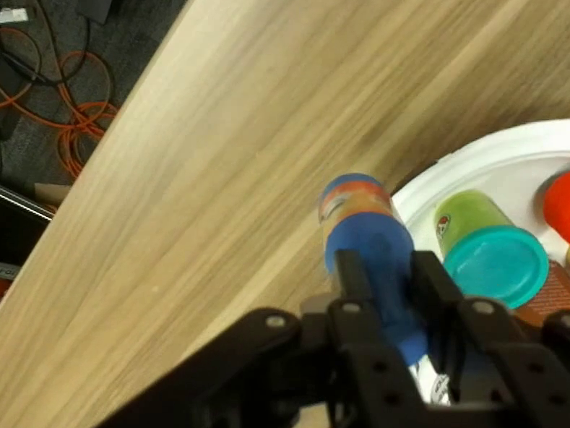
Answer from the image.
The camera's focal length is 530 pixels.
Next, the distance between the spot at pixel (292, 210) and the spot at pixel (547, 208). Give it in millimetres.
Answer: 139 millimetres
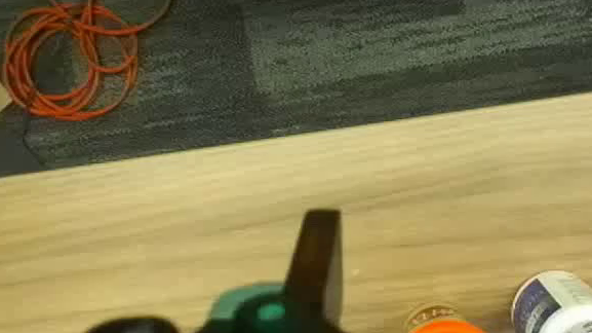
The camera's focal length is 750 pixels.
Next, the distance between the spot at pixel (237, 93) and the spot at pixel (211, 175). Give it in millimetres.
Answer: 1096 millimetres
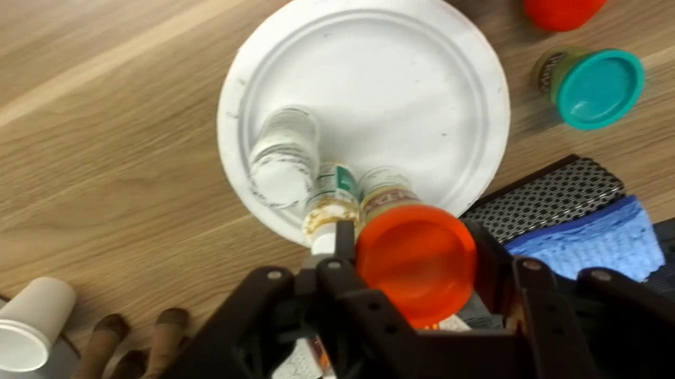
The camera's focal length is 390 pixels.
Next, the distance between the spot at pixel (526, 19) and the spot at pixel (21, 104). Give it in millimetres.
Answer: 376 millimetres
